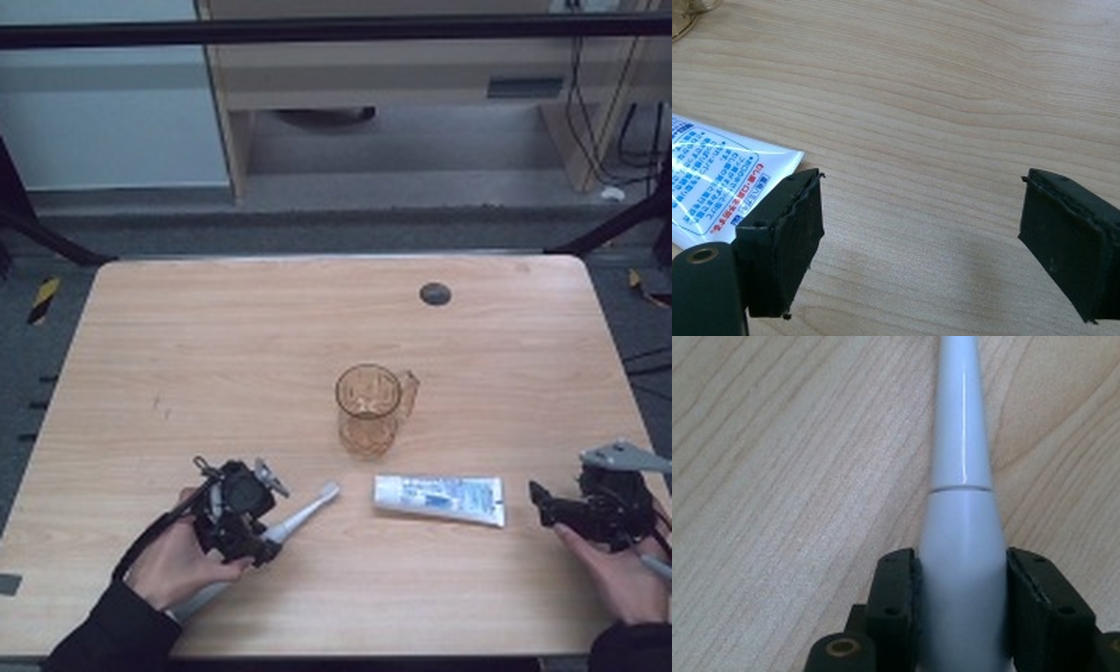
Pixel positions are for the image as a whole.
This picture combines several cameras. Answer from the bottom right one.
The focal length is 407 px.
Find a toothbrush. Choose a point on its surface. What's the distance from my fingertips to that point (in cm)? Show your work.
Where the fingertips would meet: pixel (953, 586), depth ~ 11.4 cm
Toothbrush: pixel (962, 581), depth ~ 8.7 cm
Ahead = object depth - fingertip depth = 8.7 - 11.4 = -2.7 cm
Right of the fingertips ~ 0.0 cm
Down from the fingertips ~ -0.3 cm
Straight-line distance = sqrt(ahead**2 + right**2 + down**2) = sqrt((-2.7)**2 + 0.0**2 + (-0.3)**2) = 2.7 cm
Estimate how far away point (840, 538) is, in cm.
11.3
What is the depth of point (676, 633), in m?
0.11
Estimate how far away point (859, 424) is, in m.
0.11
